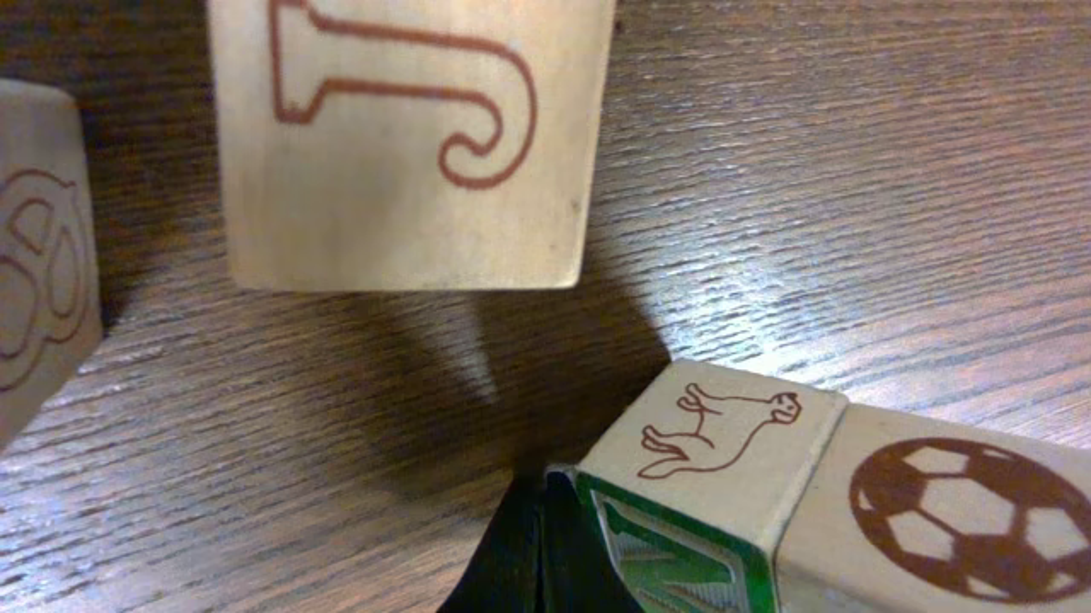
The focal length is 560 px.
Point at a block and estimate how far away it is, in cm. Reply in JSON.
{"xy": [406, 108], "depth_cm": 4.2}
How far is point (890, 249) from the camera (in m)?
0.11
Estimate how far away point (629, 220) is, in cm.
8.7
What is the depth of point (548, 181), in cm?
4.8
